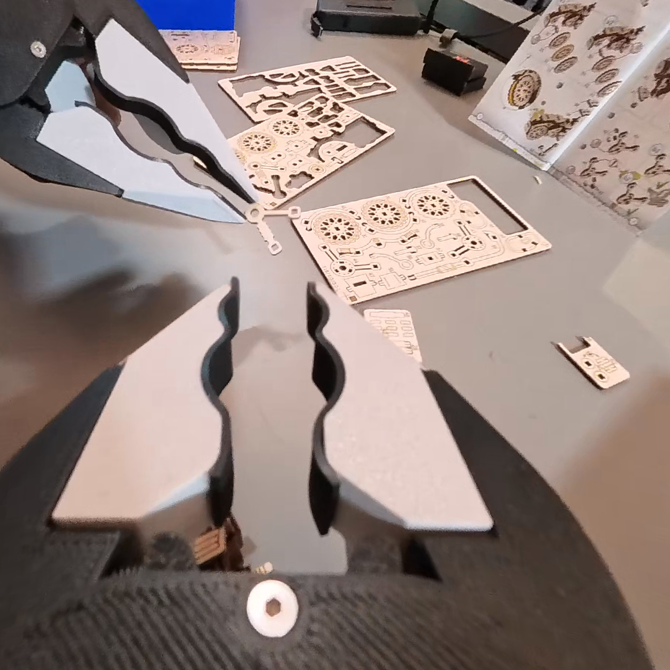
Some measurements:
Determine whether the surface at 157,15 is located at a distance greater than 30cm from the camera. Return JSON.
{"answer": true}
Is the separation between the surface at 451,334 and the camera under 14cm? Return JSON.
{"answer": false}
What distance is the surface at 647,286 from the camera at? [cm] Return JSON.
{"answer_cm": 31.0}
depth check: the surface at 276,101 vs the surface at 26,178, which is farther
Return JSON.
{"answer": "surface at 276,101"}
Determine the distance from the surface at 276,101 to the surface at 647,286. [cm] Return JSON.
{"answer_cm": 34.0}
